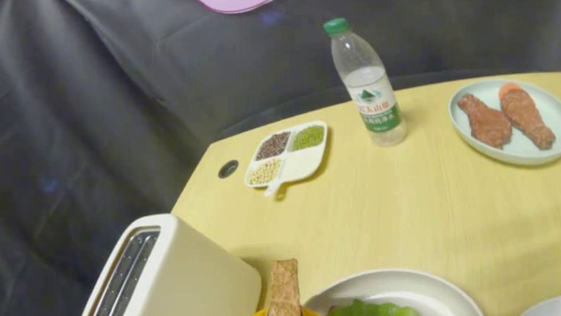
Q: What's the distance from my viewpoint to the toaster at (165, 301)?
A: 19 cm
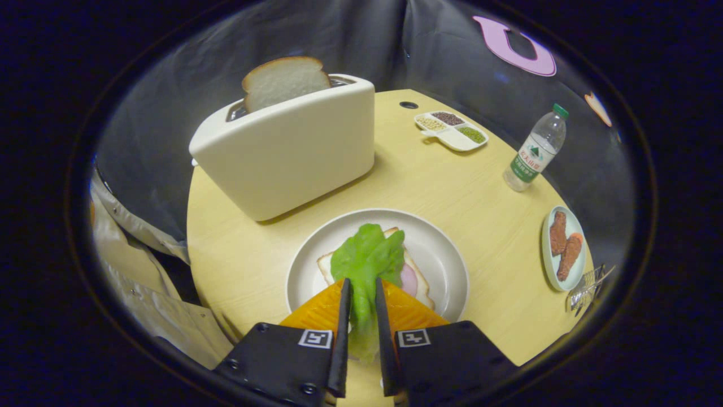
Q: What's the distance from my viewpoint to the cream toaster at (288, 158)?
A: 17 cm
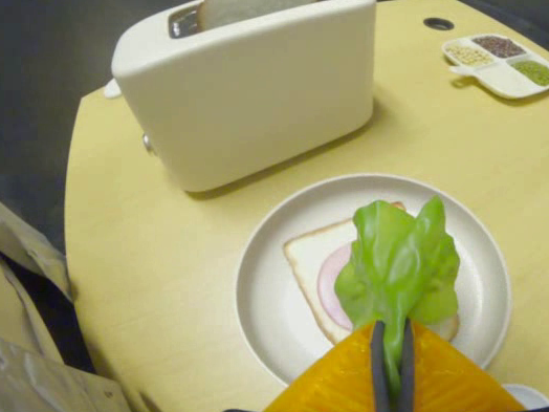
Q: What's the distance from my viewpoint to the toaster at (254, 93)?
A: 25 cm
